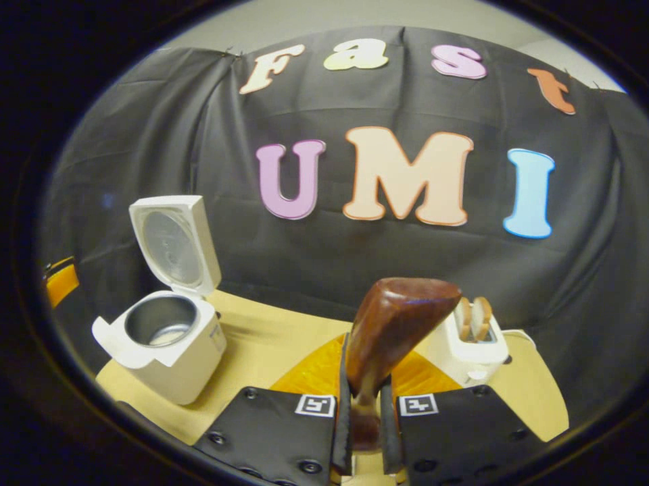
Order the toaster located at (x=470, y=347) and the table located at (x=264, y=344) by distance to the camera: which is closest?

toaster

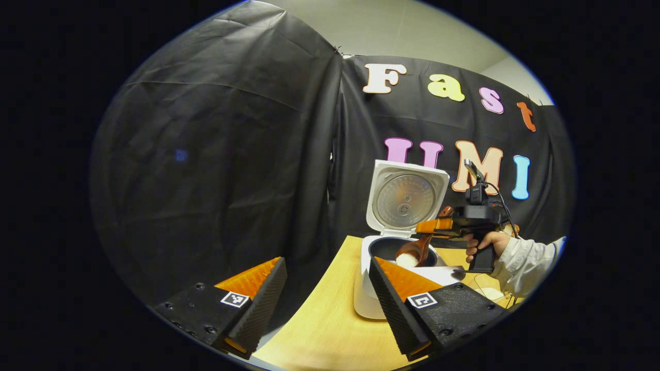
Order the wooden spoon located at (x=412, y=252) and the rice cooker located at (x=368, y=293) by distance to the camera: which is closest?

rice cooker

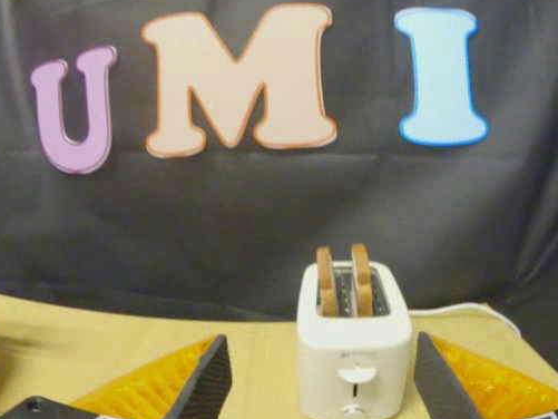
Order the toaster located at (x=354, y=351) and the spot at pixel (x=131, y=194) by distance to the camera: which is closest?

toaster located at (x=354, y=351)

